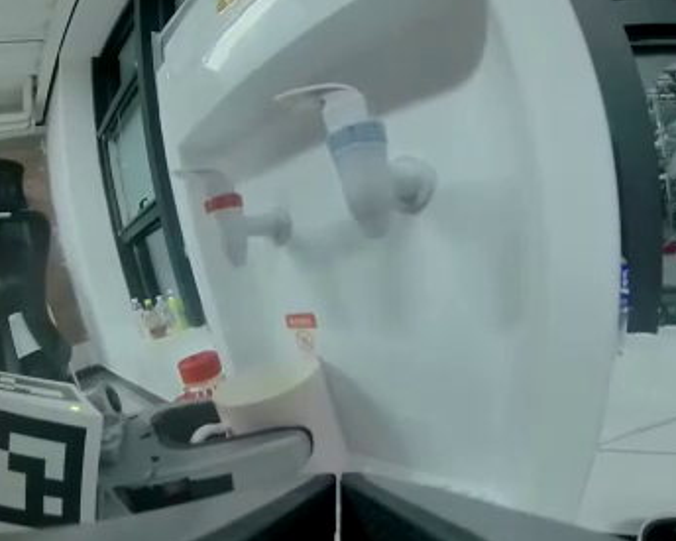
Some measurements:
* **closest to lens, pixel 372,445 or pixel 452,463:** Pixel 452,463
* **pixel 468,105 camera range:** 5 in
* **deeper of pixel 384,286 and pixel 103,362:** Pixel 103,362
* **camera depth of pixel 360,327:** 7 in
